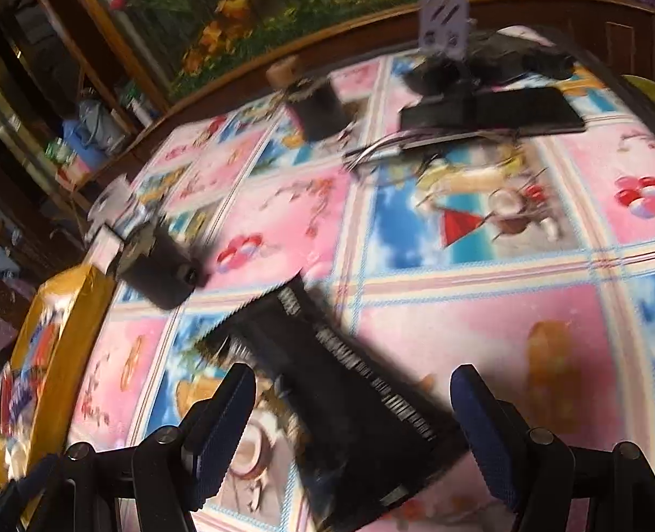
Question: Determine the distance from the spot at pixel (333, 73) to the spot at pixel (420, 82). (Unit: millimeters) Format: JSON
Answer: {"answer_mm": 259}

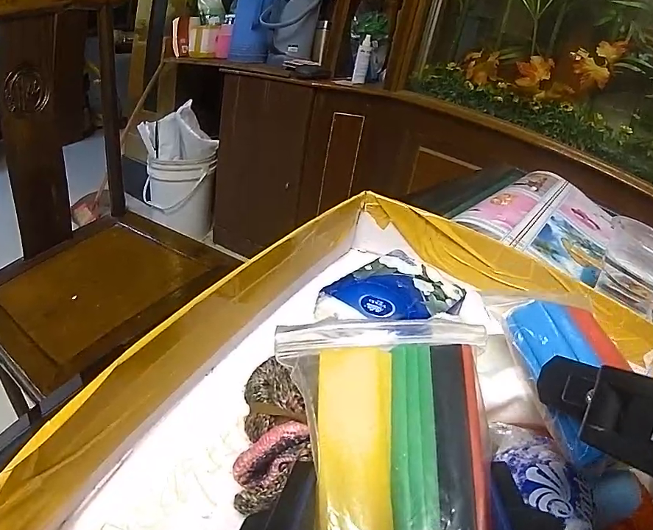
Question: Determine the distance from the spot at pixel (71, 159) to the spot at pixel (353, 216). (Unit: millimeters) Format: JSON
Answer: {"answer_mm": 3177}

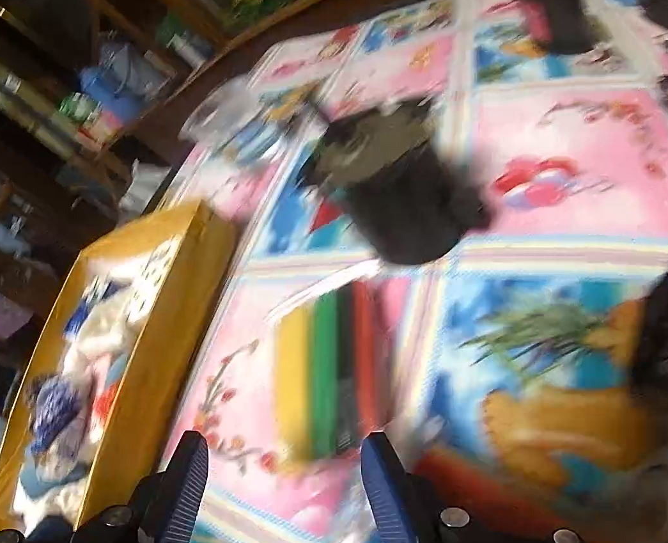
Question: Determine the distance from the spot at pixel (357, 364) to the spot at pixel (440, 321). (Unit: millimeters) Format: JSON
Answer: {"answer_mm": 43}

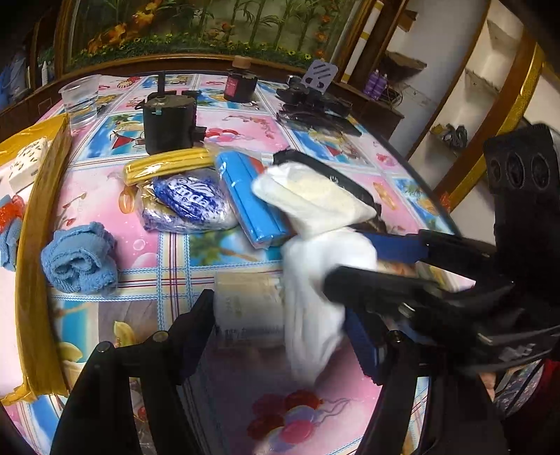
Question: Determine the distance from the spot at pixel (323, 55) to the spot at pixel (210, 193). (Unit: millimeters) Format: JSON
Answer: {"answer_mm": 1528}

